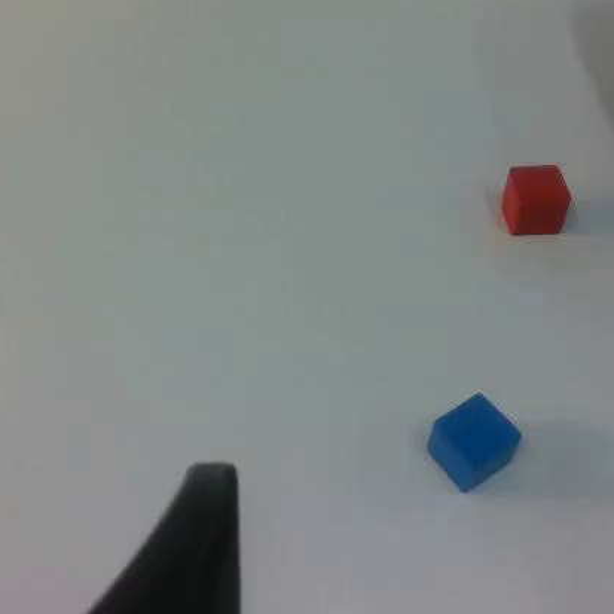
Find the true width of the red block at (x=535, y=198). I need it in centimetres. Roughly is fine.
Roughly 4 cm.
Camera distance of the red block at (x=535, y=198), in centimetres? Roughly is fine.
Roughly 51 cm.
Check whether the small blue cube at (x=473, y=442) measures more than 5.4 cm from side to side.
No.
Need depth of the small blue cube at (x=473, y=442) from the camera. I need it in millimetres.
Roughly 416 mm.
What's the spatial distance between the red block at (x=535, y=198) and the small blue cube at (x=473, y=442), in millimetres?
Roughly 163 mm.
